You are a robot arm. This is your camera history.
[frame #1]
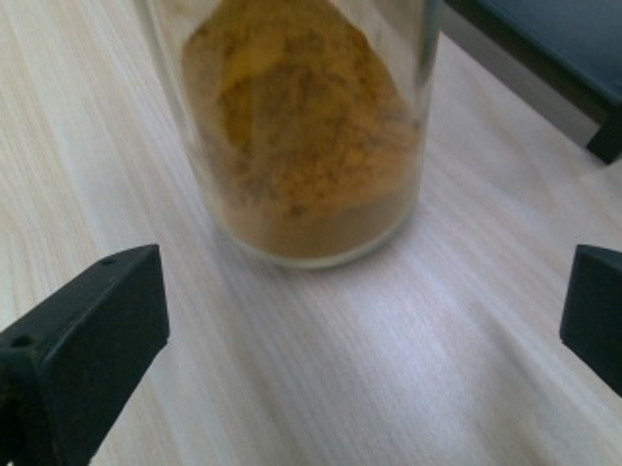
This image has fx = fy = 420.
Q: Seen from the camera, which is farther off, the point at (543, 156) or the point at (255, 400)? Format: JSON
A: {"estimate": "point at (543, 156)"}
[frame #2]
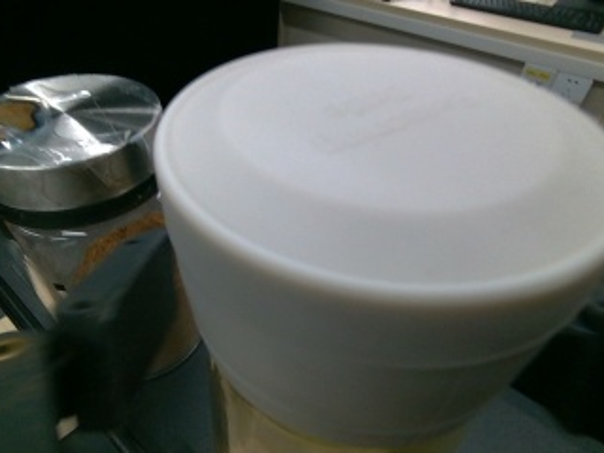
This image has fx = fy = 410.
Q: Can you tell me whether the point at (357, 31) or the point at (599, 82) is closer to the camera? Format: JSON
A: {"estimate": "point at (599, 82)"}
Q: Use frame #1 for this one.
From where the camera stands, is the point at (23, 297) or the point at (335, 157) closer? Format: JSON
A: {"estimate": "point at (335, 157)"}
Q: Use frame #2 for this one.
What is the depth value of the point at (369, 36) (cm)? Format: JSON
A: {"estimate_cm": 144.8}
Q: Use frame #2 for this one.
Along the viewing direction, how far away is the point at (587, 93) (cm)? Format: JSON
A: {"estimate_cm": 121.6}
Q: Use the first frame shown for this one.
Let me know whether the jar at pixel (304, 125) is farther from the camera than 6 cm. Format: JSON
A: {"estimate": true}
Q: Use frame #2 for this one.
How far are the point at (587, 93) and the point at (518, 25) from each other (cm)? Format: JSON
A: {"estimate_cm": 29.1}
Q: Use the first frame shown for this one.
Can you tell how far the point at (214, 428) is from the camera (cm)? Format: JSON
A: {"estimate_cm": 11.7}
